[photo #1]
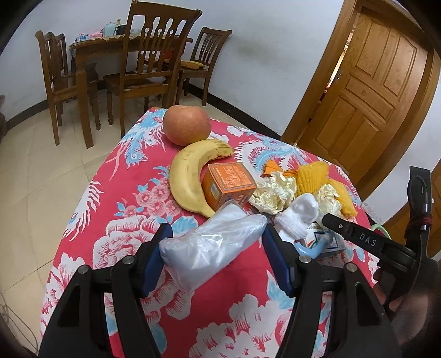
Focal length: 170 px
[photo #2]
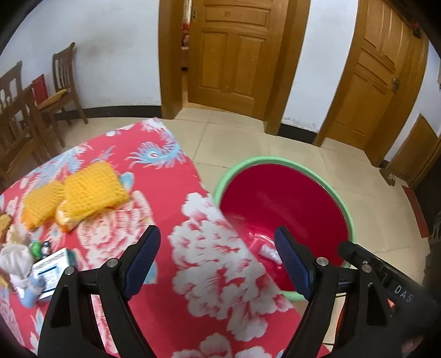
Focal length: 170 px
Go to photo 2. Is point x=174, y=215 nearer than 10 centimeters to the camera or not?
No
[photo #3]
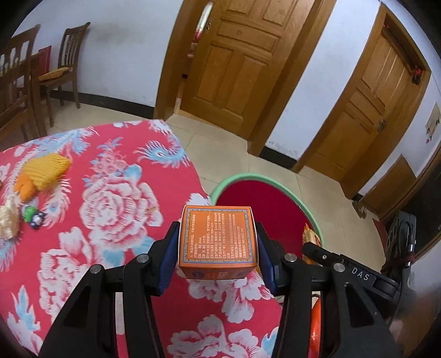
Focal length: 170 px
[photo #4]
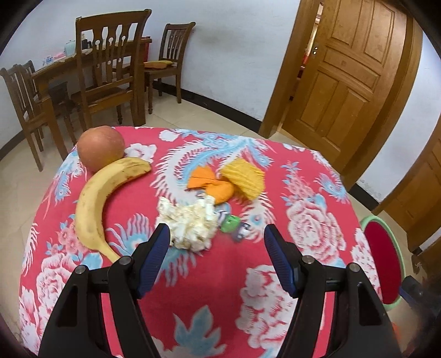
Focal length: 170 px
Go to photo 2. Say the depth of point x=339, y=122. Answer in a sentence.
The camera is separated from point x=339, y=122 by 127.7 centimeters.
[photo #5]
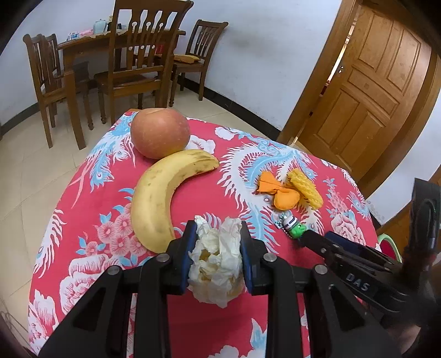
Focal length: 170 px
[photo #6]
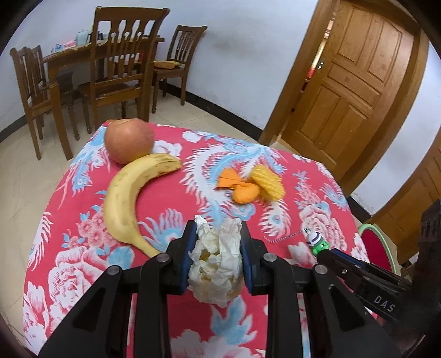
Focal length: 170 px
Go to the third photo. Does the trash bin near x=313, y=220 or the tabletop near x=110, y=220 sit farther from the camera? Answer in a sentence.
Measured from the camera, the farther of the trash bin near x=313, y=220 and the tabletop near x=110, y=220 is the trash bin.
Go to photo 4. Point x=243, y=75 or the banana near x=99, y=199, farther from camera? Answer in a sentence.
When point x=243, y=75 and the banana near x=99, y=199 are compared by camera distance, the farther is point x=243, y=75.
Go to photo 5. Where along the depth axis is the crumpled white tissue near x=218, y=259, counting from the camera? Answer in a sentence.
Measured from the camera, the crumpled white tissue near x=218, y=259 is 8.6 centimeters away.
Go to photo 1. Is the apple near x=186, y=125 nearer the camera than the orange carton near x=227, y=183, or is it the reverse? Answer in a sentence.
In the comparison between the apple near x=186, y=125 and the orange carton near x=227, y=183, the closer to the camera is the orange carton.
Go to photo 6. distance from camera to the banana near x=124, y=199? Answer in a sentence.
The banana near x=124, y=199 lies at roughly 16.2 centimeters from the camera.
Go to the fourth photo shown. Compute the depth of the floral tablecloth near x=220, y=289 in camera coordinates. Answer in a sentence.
The floral tablecloth near x=220, y=289 is at a depth of 15.1 centimeters.
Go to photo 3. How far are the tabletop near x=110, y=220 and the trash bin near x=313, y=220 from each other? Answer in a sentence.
Taking depth into account, the tabletop near x=110, y=220 and the trash bin near x=313, y=220 are 37.0 centimeters apart.
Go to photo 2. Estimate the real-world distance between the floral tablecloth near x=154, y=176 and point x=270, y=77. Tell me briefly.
Straight-line distance, the floral tablecloth near x=154, y=176 to point x=270, y=77: 133.9 centimeters.
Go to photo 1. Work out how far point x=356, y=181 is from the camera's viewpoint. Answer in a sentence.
Seen from the camera, point x=356, y=181 lies at a depth of 124.9 centimeters.
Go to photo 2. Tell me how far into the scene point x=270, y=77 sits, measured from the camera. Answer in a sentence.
The picture puts point x=270, y=77 at a depth of 113.4 centimeters.
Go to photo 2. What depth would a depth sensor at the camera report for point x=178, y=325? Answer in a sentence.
The distance between the lens and point x=178, y=325 is 11.5 centimeters.
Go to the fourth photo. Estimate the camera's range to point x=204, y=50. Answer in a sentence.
Point x=204, y=50 is at a depth of 125.0 centimeters.
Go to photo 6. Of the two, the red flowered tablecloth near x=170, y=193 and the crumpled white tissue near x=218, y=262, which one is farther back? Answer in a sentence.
Of the red flowered tablecloth near x=170, y=193 and the crumpled white tissue near x=218, y=262, the more distant from the viewpoint is the red flowered tablecloth.
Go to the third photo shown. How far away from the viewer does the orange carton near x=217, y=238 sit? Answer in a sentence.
The depth of the orange carton near x=217, y=238 is 9.8 centimeters.
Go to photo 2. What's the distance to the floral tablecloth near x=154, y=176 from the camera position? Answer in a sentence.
The floral tablecloth near x=154, y=176 appears at a camera distance of 23.0 centimeters.
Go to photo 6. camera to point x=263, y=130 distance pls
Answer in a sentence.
The range from the camera to point x=263, y=130 is 144.8 centimeters.
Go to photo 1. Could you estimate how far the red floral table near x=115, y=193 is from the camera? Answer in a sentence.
Looking through the camera, the red floral table near x=115, y=193 is about 18.0 centimeters away.
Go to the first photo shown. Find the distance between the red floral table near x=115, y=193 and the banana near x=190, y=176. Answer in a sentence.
The straight-line distance between the red floral table near x=115, y=193 and the banana near x=190, y=176 is 9.6 centimeters.
